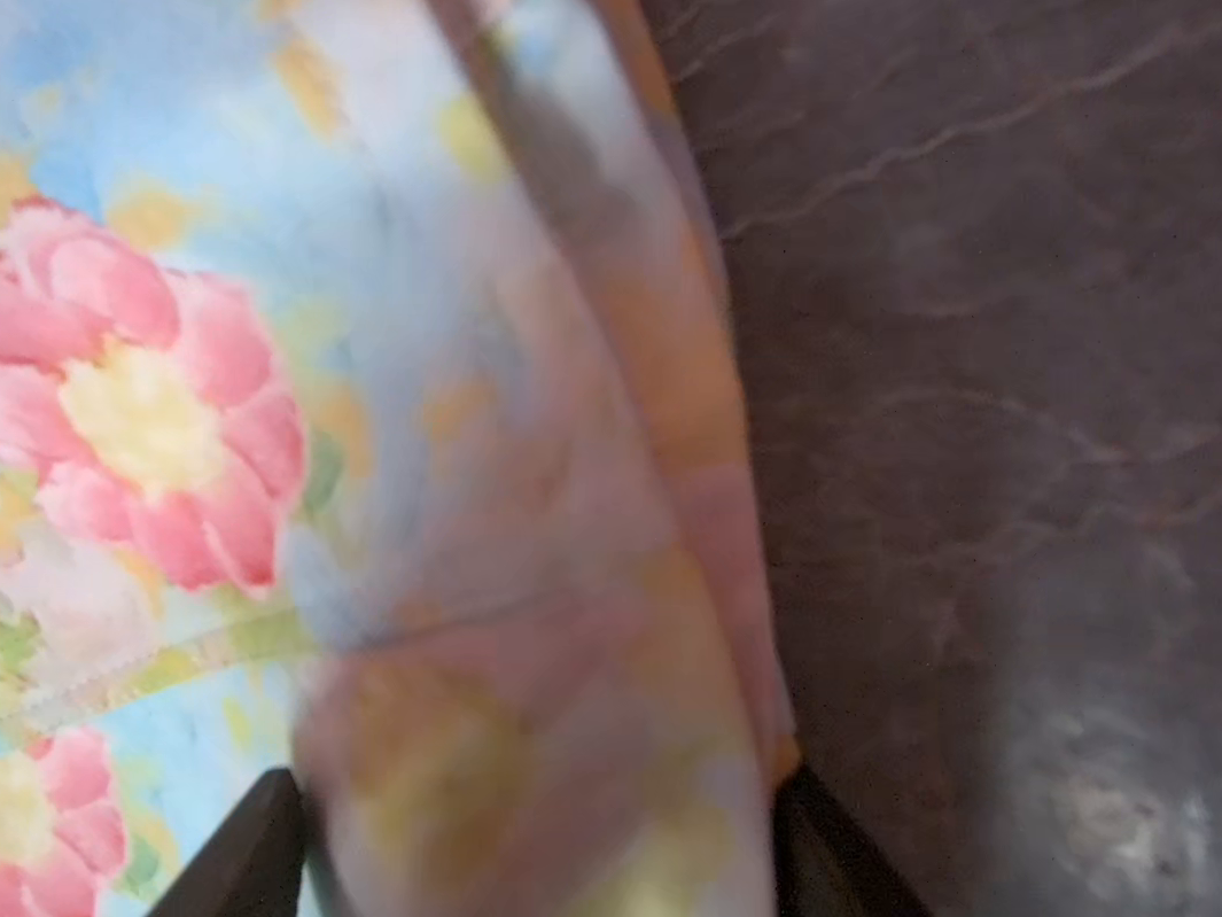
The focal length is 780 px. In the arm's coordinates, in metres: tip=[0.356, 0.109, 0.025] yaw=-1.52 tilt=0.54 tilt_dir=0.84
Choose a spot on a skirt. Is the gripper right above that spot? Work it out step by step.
Skirt: pixel (30, 421)
Spot straight below the gripper: (511, 817)
Offset right in the picture ≈ -0.063 m
Offset up in the picture ≈ 0.043 m
Picture right, in the arm's axes = (cos(yaw), sin(yaw)) = (cos(-1.52), sin(-1.52)) = (0.051, -0.999)
Picture up, in the arm's axes = (-sin(yaw), cos(yaw)) = (0.999, 0.051)
Move = offset right × picture right + offset up × picture up = -0.063 × (0.051, -0.999) + 0.043 × (0.999, 0.051) = (0.040, 0.065) m
Target = tip + move = (0.356, 0.109) + (0.040, 0.065) = (0.396, 0.174) m
Distance to move = √(0.040² + 0.065²) = 0.076 m
Lined up (within 0.02 m)? 0.076 ≥ 0.02, so no
